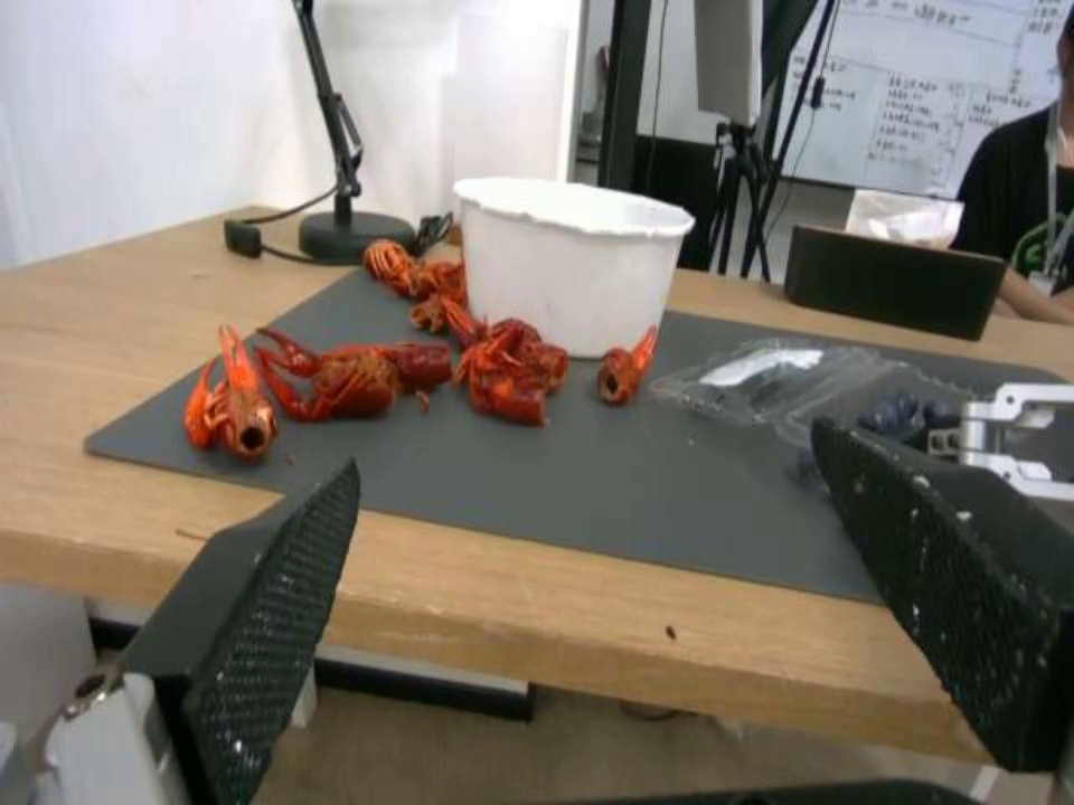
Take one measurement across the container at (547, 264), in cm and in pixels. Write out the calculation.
Actual size ≈ 18.4 cm
Opposite edges: (463, 248), (669, 288)
Apparent size = √((669 - 463)² + (288 - 248)²) = 210 px
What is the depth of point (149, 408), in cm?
33.7
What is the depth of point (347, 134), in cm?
71.0
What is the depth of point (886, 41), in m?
2.335
